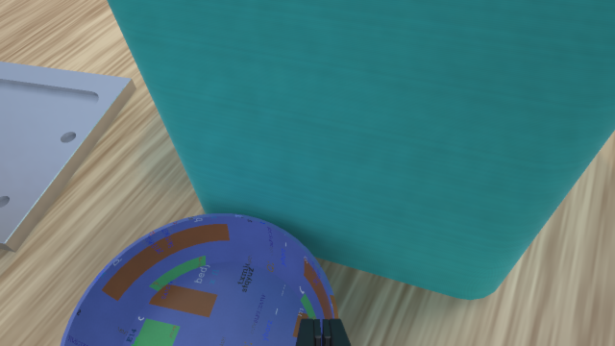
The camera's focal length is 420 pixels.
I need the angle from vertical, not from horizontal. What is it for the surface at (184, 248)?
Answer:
21 degrees.
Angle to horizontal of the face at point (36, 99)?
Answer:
0 degrees.
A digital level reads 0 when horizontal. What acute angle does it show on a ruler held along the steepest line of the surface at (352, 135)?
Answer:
90 degrees.
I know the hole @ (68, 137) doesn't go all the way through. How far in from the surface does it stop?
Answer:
0.4 cm.
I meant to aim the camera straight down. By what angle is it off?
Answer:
38 degrees.
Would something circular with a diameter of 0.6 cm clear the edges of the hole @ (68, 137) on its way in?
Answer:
Yes.
